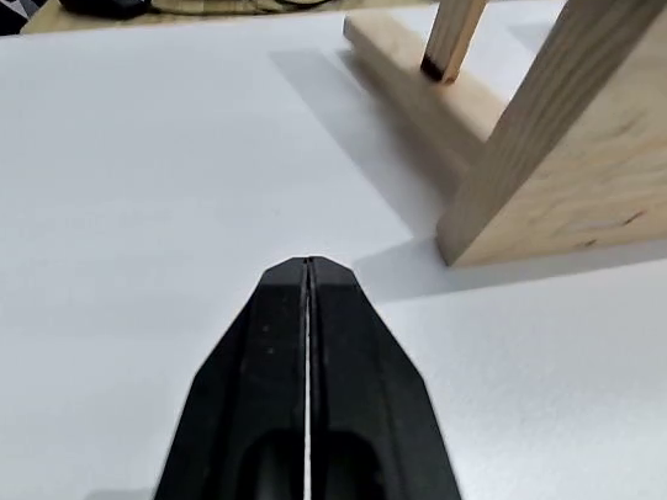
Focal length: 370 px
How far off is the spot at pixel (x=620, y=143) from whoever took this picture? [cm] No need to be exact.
13

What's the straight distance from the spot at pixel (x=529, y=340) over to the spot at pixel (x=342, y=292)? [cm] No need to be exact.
13

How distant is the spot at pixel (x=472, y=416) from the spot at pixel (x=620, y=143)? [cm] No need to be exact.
11

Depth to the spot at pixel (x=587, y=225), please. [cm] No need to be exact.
18

